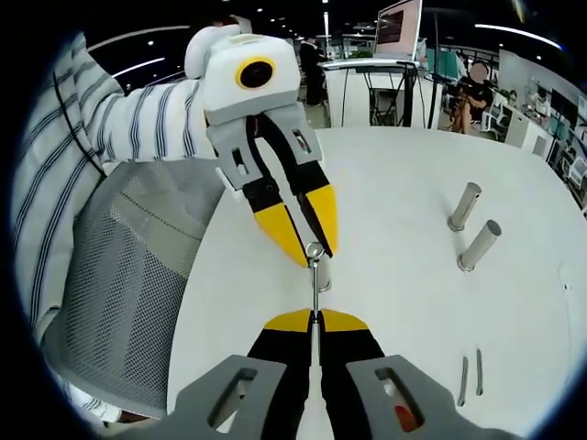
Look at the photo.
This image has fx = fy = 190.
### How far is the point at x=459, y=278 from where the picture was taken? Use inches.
6.1 inches

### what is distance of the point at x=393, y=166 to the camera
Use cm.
29.2 centimeters

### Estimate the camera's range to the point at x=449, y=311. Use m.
0.135 meters

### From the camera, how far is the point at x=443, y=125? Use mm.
1564 millimeters

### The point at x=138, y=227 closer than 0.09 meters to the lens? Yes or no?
no

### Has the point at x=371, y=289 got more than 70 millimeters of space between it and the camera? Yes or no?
yes

